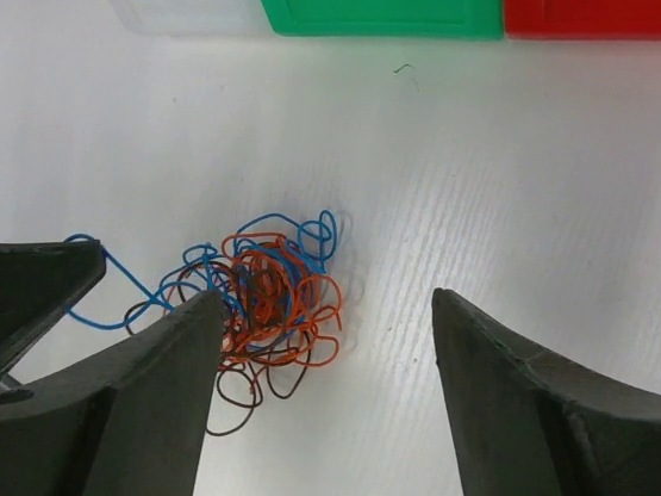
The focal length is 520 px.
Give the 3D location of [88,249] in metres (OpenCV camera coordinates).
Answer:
(-0.096, 0.001, 0.204)

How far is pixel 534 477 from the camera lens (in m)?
0.076

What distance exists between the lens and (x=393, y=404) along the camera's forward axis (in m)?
0.275

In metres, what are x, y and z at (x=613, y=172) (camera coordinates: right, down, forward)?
(0.123, -0.033, 0.221)

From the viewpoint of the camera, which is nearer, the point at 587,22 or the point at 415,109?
the point at 587,22

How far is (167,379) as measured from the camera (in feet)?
0.325

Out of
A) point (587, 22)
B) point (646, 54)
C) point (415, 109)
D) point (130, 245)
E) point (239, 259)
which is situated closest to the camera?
point (587, 22)

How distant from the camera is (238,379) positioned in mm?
328

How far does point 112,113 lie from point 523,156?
0.981 feet

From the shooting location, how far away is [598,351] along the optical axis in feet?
0.740

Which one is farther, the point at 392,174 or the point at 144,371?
the point at 392,174

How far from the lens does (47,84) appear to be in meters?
0.427

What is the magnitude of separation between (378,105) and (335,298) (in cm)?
10.9

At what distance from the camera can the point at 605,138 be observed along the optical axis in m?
0.222

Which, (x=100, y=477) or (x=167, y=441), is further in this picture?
(x=167, y=441)

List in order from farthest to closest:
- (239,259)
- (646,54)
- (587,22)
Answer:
1. (239,259)
2. (646,54)
3. (587,22)

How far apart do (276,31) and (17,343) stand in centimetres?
19.2

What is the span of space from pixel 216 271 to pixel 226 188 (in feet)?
0.178

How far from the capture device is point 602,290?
224 millimetres

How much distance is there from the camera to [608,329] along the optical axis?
8.80 inches

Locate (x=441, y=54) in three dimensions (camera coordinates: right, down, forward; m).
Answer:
(0.056, -0.098, 0.258)

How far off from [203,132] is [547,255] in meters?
0.226

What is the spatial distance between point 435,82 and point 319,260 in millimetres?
114
